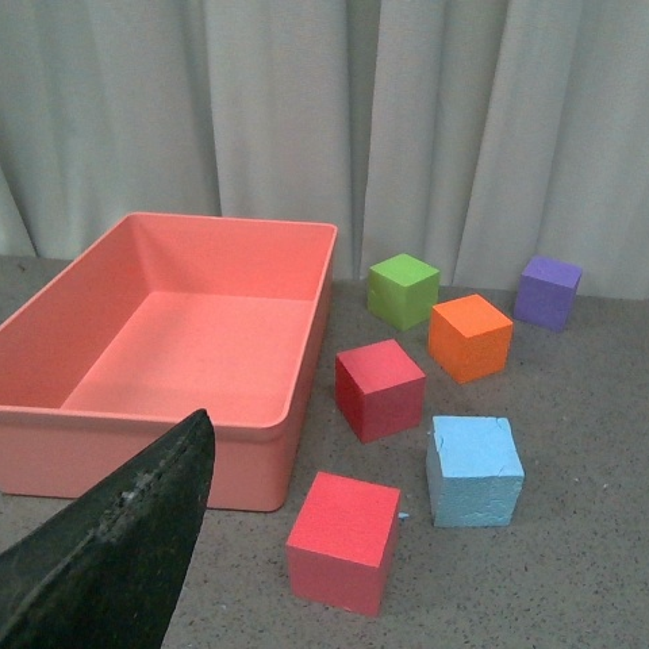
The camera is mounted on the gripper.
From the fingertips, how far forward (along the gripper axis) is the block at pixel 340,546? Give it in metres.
0.141
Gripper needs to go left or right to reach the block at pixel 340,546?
left
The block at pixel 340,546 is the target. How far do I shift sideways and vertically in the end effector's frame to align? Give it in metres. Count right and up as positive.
(-0.038, -0.211)
